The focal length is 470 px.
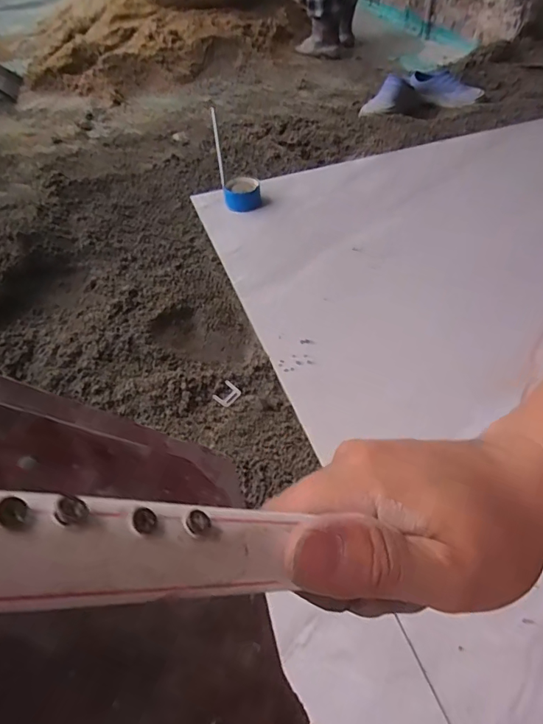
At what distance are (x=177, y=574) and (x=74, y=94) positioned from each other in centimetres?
192.0

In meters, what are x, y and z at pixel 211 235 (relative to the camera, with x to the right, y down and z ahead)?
(-0.115, -0.245, 0.897)

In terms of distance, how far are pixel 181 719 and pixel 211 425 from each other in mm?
495

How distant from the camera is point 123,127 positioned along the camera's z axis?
1.454 m

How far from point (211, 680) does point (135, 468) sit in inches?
2.76

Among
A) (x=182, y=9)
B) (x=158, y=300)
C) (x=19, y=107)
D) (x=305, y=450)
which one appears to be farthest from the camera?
(x=182, y=9)

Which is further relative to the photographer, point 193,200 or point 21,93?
point 21,93

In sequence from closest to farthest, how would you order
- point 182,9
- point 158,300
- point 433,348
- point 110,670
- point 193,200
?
1. point 110,670
2. point 433,348
3. point 158,300
4. point 193,200
5. point 182,9

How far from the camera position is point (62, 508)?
114mm

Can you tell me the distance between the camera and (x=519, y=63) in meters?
1.398

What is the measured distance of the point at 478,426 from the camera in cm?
60.0

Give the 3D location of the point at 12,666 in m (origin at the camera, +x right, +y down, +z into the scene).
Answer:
(-0.058, 0.068, 0.108)

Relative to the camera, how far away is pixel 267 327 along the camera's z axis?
0.727 metres

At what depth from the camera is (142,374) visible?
691mm

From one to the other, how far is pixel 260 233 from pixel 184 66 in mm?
1228

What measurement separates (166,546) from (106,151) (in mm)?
1470

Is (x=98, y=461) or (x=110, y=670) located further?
(x=98, y=461)

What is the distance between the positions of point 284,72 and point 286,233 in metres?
1.170

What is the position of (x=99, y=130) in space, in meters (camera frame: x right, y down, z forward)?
(-0.543, -0.733, 1.459)

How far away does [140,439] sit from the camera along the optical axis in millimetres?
207

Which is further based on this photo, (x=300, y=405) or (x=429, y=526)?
(x=300, y=405)

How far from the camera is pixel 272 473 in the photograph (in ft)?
1.832

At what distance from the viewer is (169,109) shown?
59.58 inches
